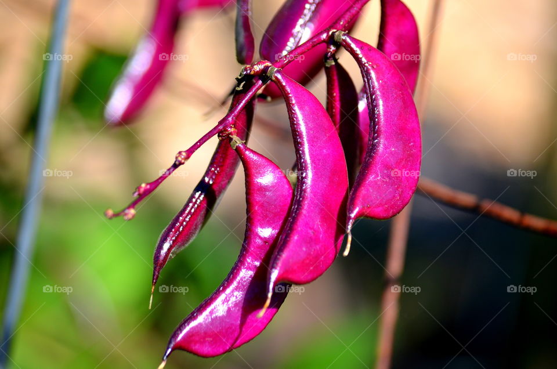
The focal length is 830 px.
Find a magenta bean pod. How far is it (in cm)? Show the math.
Pixel: (310, 191)
Edge pixels: (308, 282), (312, 96)
Size in the image = sqrt((312 - 308)^2 + (282 - 96)^2) = 186 px
Real size ≈ 6.6 cm
Distance from the camera = focal length * real size / size in the image = 830 * 6.6 / 186 = 29.5 cm
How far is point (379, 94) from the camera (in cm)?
30.4
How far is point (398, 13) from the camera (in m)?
0.333
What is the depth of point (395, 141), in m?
0.301
